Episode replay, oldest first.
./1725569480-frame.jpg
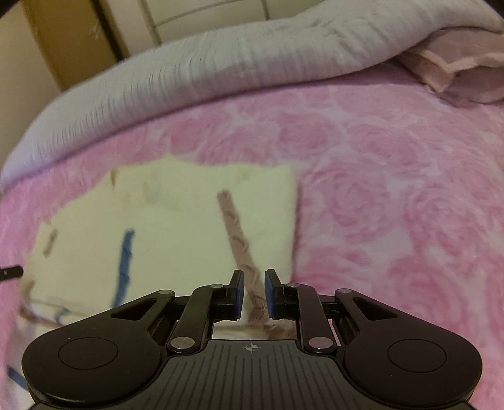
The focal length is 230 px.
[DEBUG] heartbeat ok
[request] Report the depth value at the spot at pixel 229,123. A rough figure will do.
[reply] It's roughly 403 millimeters from the lens.
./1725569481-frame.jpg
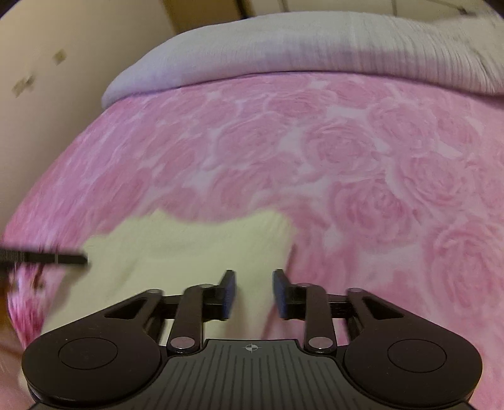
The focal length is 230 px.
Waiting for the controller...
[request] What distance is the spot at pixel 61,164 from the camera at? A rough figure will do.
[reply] Maybe 594 millimeters.
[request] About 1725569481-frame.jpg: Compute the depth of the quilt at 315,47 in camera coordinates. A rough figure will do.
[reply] Close to 423 millimeters.
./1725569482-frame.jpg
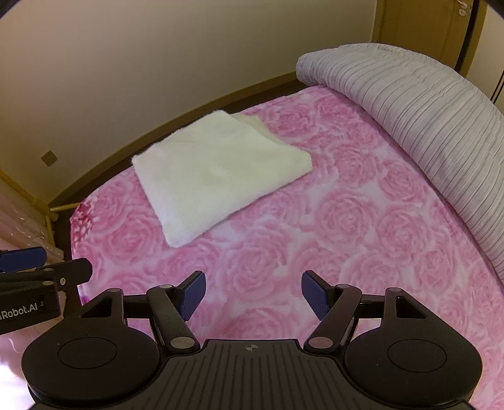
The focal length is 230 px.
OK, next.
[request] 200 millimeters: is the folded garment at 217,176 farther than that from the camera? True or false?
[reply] true
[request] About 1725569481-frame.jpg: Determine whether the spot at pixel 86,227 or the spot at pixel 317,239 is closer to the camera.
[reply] The spot at pixel 317,239 is closer to the camera.
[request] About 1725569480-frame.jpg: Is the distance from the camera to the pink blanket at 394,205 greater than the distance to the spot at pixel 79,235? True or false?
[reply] false
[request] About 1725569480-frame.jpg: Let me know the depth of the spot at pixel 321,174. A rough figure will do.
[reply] I'd estimate 284 millimeters.
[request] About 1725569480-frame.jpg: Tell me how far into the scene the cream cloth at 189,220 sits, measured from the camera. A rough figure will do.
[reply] 268 millimeters or so.
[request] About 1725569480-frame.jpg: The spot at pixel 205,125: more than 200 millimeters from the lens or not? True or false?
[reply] true
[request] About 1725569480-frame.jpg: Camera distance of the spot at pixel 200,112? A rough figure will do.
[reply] Depth: 453 millimeters.
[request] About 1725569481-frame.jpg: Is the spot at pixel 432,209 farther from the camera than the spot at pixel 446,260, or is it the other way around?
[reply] the spot at pixel 432,209
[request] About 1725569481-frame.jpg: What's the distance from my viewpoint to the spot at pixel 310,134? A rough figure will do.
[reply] That's 342 millimeters.
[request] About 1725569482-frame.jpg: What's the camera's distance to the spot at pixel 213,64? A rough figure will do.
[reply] Its depth is about 1183 millimeters.
